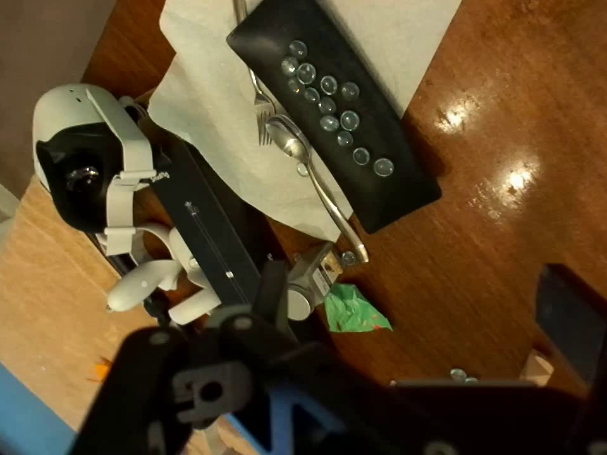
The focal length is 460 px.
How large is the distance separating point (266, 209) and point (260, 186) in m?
0.030

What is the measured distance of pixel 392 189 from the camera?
1.623 feet

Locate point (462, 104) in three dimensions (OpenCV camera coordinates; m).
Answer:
(0.154, -0.119, 0.445)

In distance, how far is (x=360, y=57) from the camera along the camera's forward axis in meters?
0.462

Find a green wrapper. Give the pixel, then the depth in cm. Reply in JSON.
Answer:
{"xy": [355, 311], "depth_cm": 58.8}

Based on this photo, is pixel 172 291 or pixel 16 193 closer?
pixel 172 291

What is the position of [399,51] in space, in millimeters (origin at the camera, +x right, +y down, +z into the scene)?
(93, -170, 444)

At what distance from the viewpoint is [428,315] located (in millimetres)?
580

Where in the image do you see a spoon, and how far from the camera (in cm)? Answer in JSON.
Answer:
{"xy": [289, 140], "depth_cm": 52.2}

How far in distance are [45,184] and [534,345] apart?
63.6 cm

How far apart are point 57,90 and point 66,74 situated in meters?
1.418

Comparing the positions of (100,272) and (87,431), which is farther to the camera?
(100,272)

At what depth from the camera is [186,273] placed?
70.9 cm

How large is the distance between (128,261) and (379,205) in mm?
440

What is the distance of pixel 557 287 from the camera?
0.468 ft

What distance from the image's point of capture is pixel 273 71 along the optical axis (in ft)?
1.600

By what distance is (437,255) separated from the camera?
1.753ft

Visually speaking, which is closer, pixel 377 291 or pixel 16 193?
pixel 377 291

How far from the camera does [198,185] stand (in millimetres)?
546
